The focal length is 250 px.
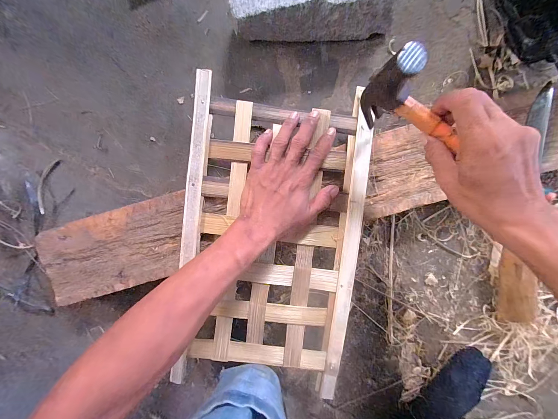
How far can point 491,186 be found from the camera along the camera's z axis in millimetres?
203

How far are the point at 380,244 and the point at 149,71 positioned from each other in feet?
1.450

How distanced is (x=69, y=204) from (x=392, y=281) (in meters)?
0.522

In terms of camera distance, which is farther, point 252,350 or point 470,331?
point 470,331

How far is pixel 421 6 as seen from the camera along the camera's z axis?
1.188 ft

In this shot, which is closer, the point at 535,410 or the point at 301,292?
the point at 301,292

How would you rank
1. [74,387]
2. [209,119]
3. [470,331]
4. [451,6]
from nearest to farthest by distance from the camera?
1. [74,387]
2. [209,119]
3. [451,6]
4. [470,331]

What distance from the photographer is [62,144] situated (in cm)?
38.2

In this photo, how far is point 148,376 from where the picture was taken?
0.748ft

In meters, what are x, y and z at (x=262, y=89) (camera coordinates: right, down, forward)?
(-0.024, -0.179, 0.372)

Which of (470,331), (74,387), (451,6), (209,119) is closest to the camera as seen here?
(74,387)

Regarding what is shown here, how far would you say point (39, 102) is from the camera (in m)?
0.376

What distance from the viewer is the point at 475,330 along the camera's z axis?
0.406 meters

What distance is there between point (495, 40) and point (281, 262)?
1.480 ft

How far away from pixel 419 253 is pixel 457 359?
18.8 centimetres

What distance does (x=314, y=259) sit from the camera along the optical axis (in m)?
0.397

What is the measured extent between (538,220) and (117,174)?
497mm

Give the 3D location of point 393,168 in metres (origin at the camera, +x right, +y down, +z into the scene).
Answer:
(0.156, -0.056, 0.340)

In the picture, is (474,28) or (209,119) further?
(474,28)

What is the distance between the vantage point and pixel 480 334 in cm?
40.7

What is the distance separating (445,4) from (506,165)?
31.5 cm

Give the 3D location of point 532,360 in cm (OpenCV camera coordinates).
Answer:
(40.2, 24.0, 39.6)

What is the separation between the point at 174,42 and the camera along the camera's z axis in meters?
0.363
